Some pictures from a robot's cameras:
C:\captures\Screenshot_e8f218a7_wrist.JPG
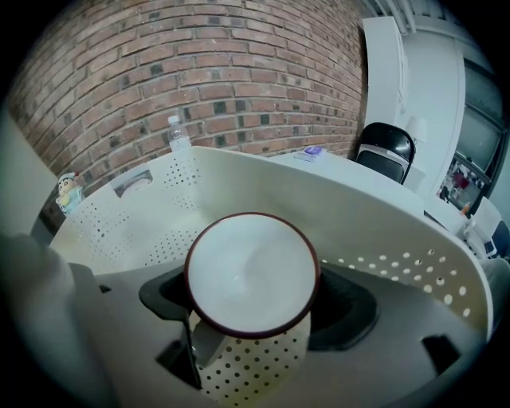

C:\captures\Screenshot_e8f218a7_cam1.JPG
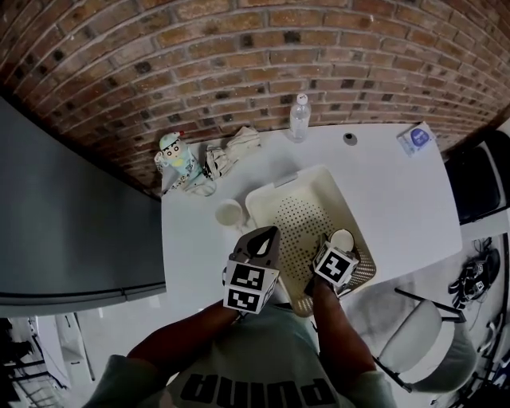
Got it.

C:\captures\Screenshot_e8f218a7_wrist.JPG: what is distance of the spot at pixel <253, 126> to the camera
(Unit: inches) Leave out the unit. 16.9
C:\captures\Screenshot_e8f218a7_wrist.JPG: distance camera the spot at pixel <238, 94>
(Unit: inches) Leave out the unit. 13.4
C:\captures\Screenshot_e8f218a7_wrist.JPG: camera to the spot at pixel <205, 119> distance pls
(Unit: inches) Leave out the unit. 13.5
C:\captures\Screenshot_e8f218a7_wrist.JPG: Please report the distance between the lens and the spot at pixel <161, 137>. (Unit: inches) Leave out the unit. 12.1
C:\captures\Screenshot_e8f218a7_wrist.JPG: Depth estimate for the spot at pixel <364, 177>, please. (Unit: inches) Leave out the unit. 14.3
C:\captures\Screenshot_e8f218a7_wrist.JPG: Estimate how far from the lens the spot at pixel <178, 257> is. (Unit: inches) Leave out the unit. 6.7
